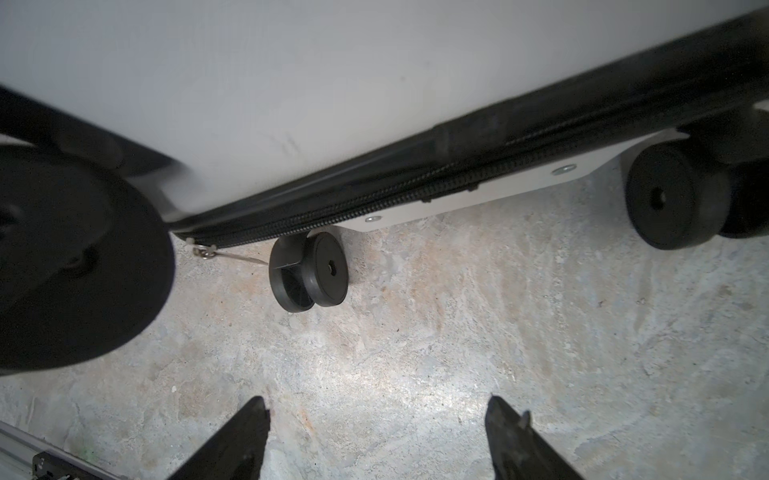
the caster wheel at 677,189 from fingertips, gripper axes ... right by 6.6 inches, up by 2.1 inches and forward by 3.3 inches
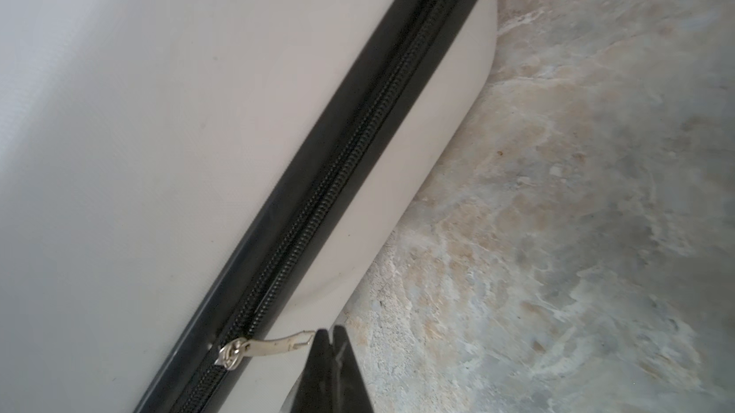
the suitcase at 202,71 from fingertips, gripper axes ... left by 1.1 inches, up by 3.0 inches and forward by 0.5 inches
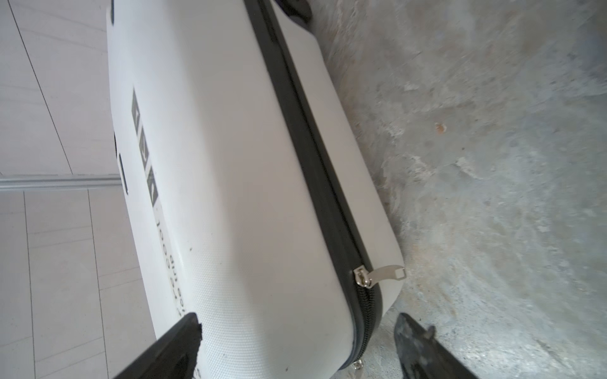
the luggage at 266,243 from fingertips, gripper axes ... left by 0.6 inches, up by 0.4 inches and forward by 1.7 inches
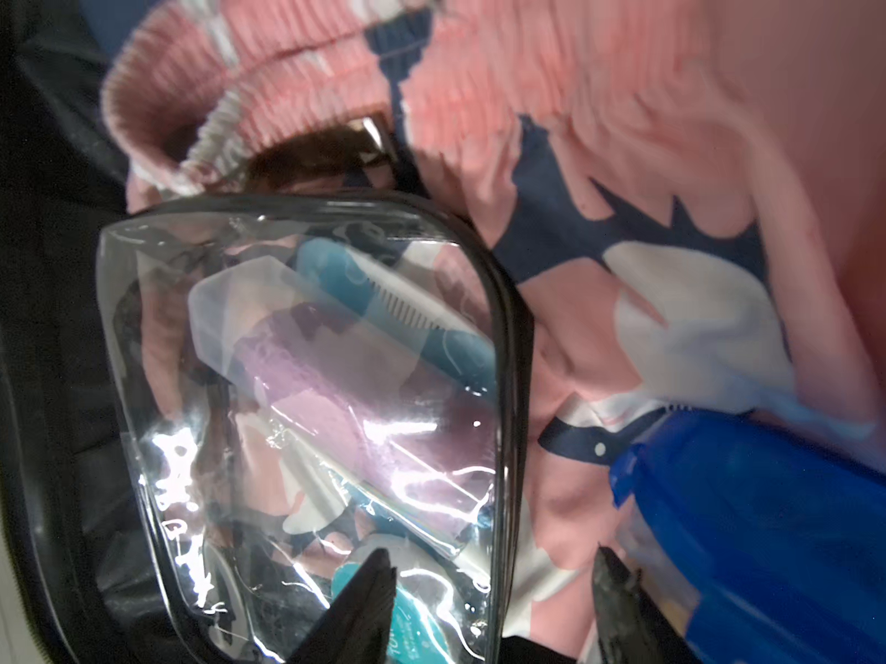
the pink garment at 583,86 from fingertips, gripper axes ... right by 0.8 inches, up by 3.9 inches and forward by 1.2 inches
